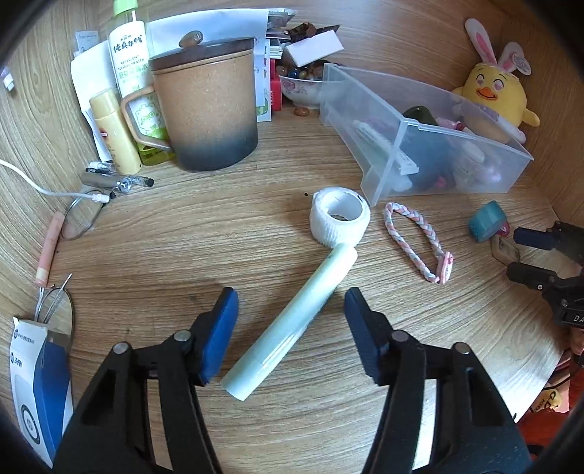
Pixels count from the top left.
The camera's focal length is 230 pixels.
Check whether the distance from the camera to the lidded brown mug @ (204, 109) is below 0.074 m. No
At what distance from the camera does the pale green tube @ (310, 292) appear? 0.115 m
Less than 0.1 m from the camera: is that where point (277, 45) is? No
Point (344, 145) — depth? 0.225 m
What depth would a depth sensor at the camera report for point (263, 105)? 0.236 m
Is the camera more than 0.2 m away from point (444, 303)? No
